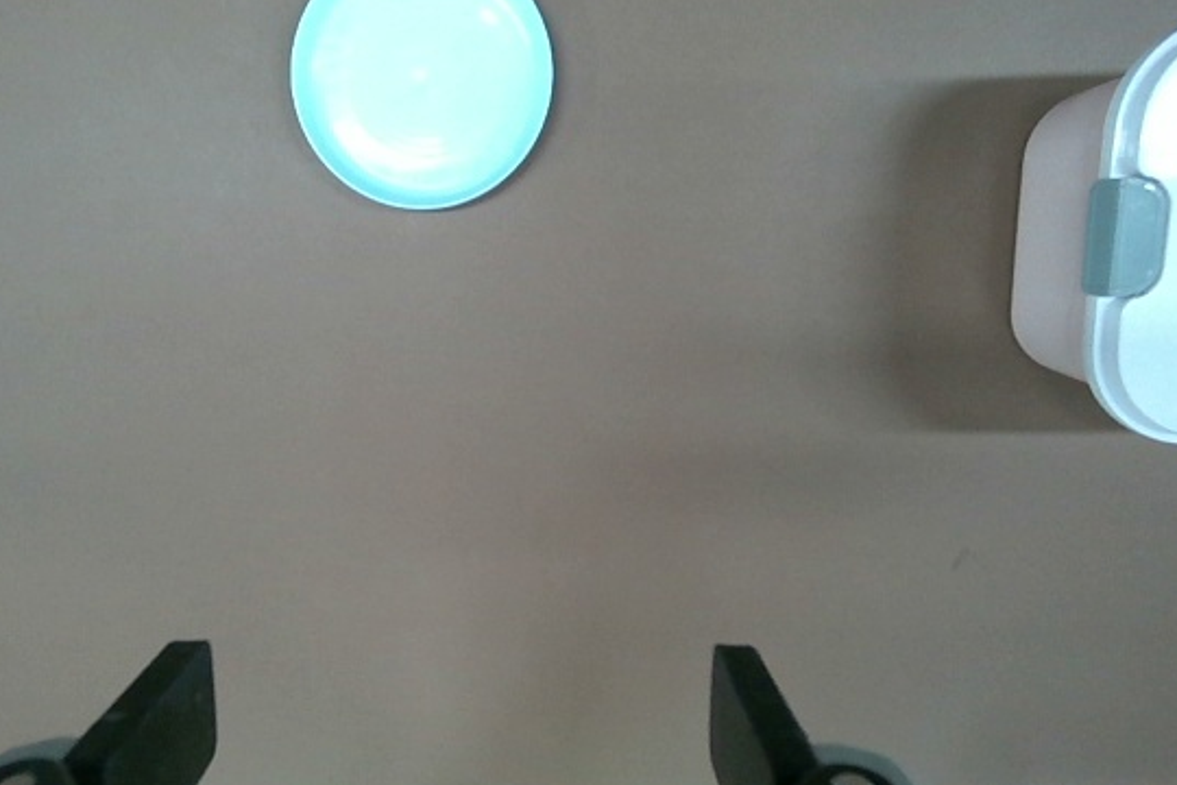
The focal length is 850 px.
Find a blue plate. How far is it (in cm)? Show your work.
Position in the image: (423, 49)
Edges: (290, 73), (552, 73)
Apparent span = 552 - 290 = 262 px
Actual span ≈ 18.5 cm
Distance from the camera = focal length * actual span / apparent span = 850 * 18.5 / 262 = 60.0 cm
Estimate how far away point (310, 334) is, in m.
0.644
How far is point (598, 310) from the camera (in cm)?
63.3
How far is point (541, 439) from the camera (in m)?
0.652
